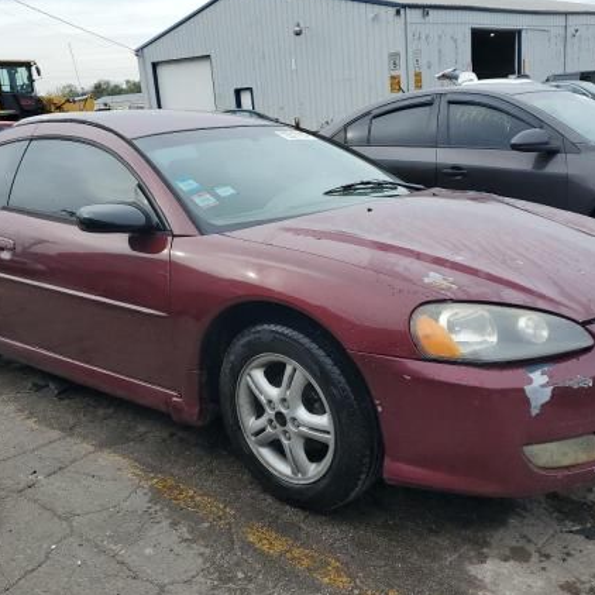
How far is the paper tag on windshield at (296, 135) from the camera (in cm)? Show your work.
Edge pixels: (277, 135), (312, 138)
Real span ≈ 18.0 cm
Span in pixels = √((312 - 277)² + (138 - 135)²) = 35 px
Focal length ≈ 760 px
Depth = focal length × real span / span in pixels = 760 × 18.0 / 35 = 390.9 cm
